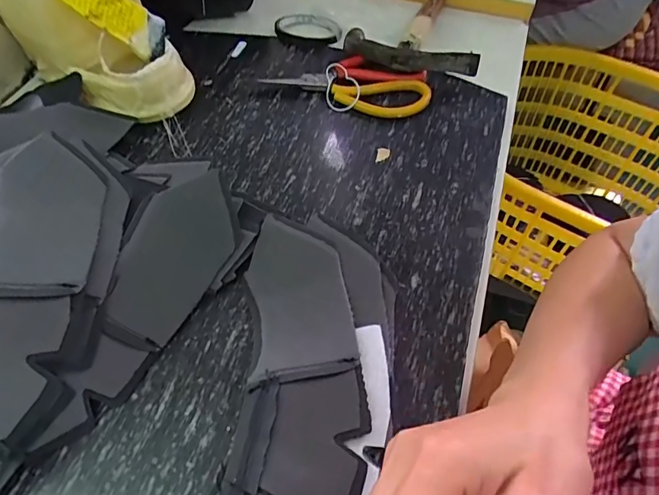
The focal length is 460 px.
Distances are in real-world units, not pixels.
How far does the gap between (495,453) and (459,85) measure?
41.6 cm

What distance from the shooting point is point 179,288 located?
333 mm

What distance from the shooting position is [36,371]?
0.27 m

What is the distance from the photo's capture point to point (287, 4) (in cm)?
62.7

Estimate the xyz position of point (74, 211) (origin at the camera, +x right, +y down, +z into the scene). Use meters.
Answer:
(-0.179, -0.025, 0.321)

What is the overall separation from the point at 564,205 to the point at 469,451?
0.58 m

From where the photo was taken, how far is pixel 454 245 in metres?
0.38

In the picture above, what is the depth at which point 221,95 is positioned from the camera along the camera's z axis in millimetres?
476

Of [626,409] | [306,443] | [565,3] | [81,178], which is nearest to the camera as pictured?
[306,443]

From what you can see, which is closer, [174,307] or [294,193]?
[174,307]

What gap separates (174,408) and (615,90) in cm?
108.9

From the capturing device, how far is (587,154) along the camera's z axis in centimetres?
107.1

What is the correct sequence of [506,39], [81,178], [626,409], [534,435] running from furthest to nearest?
1. [506,39]
2. [81,178]
3. [626,409]
4. [534,435]

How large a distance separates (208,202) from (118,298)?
9.6 centimetres

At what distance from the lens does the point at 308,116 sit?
18.11 inches

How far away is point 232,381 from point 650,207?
3.519 ft

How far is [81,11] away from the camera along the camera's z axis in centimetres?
39.9

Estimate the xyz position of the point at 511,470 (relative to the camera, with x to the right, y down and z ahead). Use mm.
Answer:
(70, 85, 174)

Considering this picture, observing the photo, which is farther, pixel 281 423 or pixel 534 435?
pixel 281 423

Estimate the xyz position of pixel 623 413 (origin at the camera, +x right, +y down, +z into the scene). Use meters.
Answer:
(0.185, 0.104, 0.286)

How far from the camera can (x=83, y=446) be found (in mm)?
287

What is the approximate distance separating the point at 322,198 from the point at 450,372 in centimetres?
17.9

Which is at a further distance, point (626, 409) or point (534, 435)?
point (626, 409)
